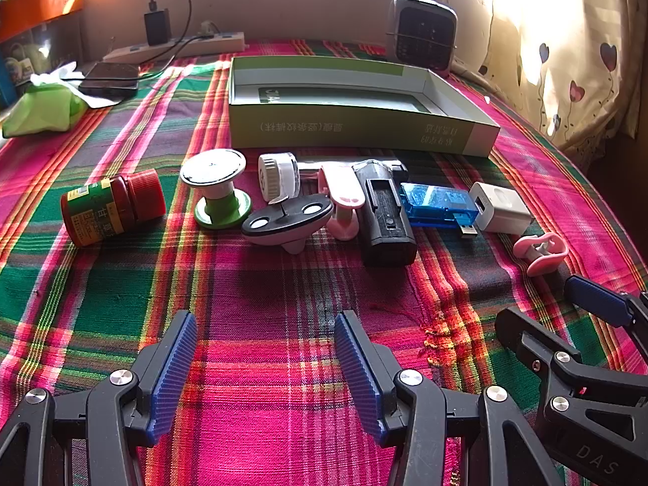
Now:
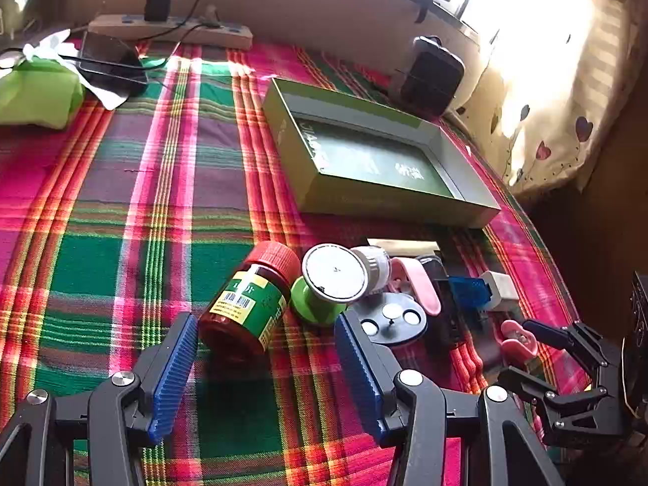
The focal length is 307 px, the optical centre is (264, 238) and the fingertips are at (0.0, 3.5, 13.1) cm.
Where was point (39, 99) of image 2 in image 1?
[46, 111]
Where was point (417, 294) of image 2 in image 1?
[331, 189]
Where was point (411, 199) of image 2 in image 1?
[356, 118]
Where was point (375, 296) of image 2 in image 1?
[285, 202]
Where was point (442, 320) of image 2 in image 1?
[374, 219]
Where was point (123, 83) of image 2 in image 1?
[117, 91]
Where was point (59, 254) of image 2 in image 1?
[42, 200]
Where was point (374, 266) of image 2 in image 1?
[270, 165]
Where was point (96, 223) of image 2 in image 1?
[70, 179]
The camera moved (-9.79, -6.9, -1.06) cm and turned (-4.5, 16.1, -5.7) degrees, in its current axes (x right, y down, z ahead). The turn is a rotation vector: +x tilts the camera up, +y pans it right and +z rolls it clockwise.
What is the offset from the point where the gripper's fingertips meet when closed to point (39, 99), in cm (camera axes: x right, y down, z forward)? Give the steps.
In image 1: (46, 111)
Lens distortion: too large to triangulate
Depth ≈ 16.8 cm
Right of the camera ≈ -17.0 cm
Down from the camera ≈ -10.5 cm
From the fingertips = (right, down, depth) − fingertips = (-17.0, -10.5, 16.8) − (0.0, 3.5, 13.1) = (-17.0, -14.0, 3.7) cm
Between the fingers? no
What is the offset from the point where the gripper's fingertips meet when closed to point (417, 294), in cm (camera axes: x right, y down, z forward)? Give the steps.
In image 1: (331, 189)
Lens distortion: too large to triangulate
Depth ≈ 16.4 cm
Right of the camera ≈ 9.1 cm
Down from the camera ≈ 3.3 cm
From the fingertips = (right, down, depth) − fingertips = (9.1, 3.3, 16.4) − (0.0, 3.5, 13.1) = (9.1, -0.2, 3.3) cm
Between the fingers? no
